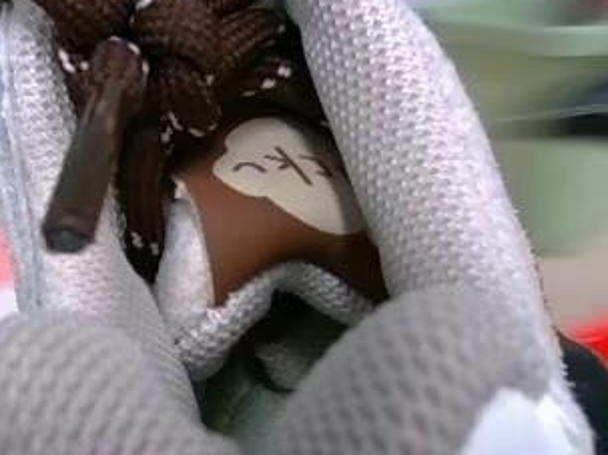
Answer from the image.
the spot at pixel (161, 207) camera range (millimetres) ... 75
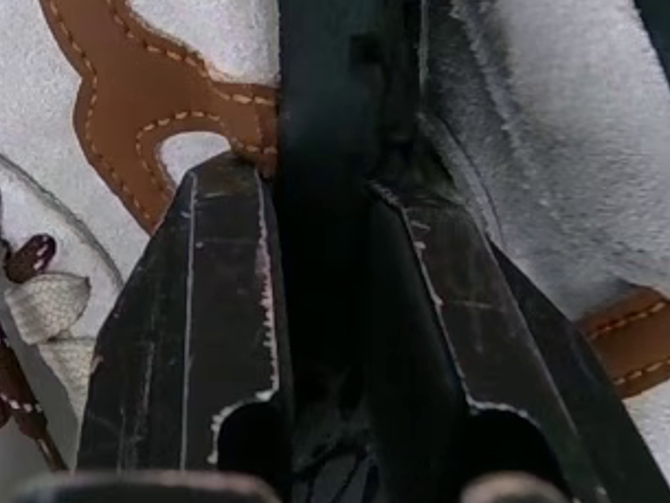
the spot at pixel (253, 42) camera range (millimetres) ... 95
